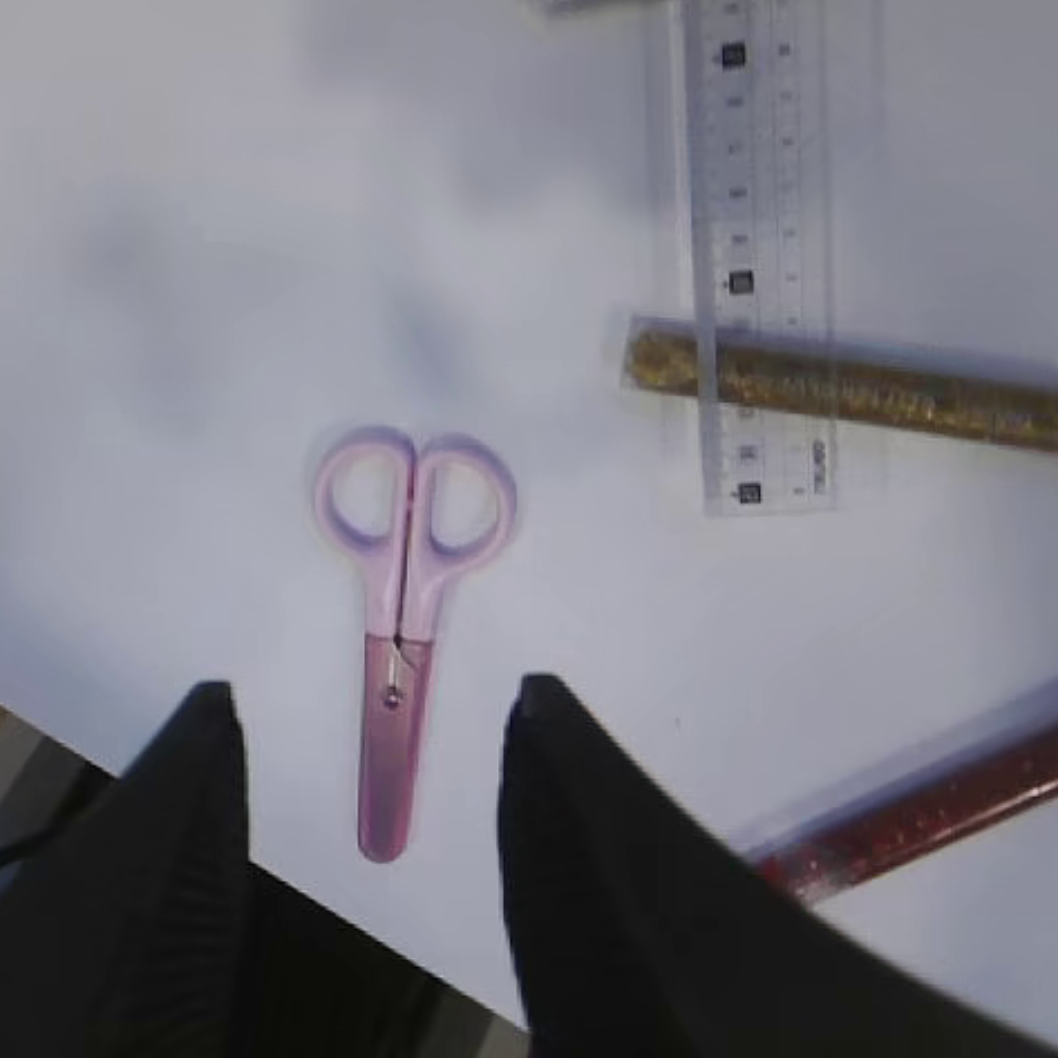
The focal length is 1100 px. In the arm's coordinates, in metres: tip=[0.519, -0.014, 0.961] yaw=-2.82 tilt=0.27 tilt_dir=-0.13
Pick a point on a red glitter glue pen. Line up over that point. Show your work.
Red glitter glue pen: pixel (931, 799)
Going straight down, the gripper lands at: (514, 377)
Error right in the picture ≈ 0.107 m
Error up in the picture ≈ -0.097 m
Picture right, in the arm's axes = (cos(yaw), sin(yaw)) = (cos(-2.82), sin(-2.82)) = (-0.949, -0.316)
Picture up, in the arm's axes = (-sin(yaw), cos(yaw)) = (0.316, -0.949)
Move = error right × picture right + error up × picture up = 0.107 × (-0.949, -0.316) + (-0.097) × (0.316, -0.949) = (-0.132, 0.058) m
Goal = tip + move = (0.519, -0.014) + (-0.132, 0.058) = (0.387, 0.044) m
Length of the move = √((-0.132)² + 0.058²) = 0.144 m
Lined up to begin with (within 0.02 m)? 0.144 ≥ 0.02, so no
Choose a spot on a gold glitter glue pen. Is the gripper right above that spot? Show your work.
Gold glitter glue pen: pixel (853, 388)
Going straight down, the gripper lands at: (514, 377)
Error right in the picture ≈ 0.078 m
Error up in the picture ≈ 0.003 m
Picture right, in the arm's axes = (cos(yaw), sin(yaw)) = (cos(-2.82), sin(-2.82)) = (-0.949, -0.316)
Picture up, in the arm's axes = (-sin(yaw), cos(yaw)) = (0.316, -0.949)
Move = error right × picture right + error up × picture up = 0.078 × (-0.949, -0.316) + 0.003 × (0.316, -0.949) = (-0.073, -0.027) m
Goal = tip + move = (0.519, -0.014) + (-0.073, -0.027) = (0.446, -0.041) m
Length of the move = √((-0.073)² + (-0.027)²) = 0.078 m
Lined up (within 0.02 m)? 0.078 ≥ 0.02, so no
